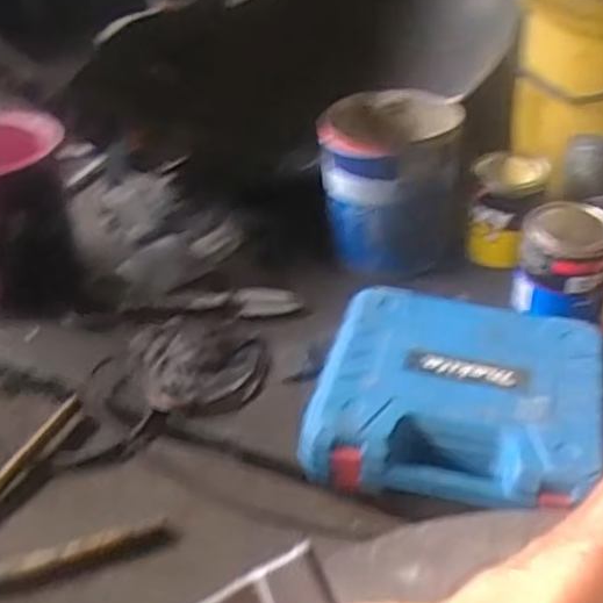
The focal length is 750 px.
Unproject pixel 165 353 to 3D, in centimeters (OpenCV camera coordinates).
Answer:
(-15.6, 5.9, 87.4)

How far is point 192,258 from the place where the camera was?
1.048 metres

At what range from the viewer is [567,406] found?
72.3 centimetres

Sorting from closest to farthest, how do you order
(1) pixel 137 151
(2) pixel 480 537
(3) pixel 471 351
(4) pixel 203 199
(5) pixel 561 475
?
(2) pixel 480 537 < (5) pixel 561 475 < (3) pixel 471 351 < (1) pixel 137 151 < (4) pixel 203 199

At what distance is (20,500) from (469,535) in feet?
1.454

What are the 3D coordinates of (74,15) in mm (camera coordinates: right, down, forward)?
(-473, -596, 1532)

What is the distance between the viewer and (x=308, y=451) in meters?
0.723

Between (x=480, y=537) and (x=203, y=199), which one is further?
(x=203, y=199)

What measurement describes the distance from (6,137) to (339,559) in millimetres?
653

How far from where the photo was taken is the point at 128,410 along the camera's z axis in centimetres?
83.4

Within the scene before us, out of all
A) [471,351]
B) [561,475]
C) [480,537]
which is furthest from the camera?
[471,351]

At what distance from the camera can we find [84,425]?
805mm

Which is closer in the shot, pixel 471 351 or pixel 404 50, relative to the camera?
pixel 471 351

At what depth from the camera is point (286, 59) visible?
125.9cm

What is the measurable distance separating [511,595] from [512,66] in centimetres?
94.4

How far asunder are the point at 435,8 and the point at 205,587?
938 mm

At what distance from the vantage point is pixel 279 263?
0.984 metres

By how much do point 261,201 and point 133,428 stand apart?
0.399 meters

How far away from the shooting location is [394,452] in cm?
70.8

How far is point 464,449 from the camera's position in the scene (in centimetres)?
70.9

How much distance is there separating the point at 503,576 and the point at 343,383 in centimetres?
45.2

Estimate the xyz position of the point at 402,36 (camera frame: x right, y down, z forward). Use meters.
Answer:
(0.174, -0.456, 1.257)

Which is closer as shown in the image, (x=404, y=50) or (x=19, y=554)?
(x=19, y=554)
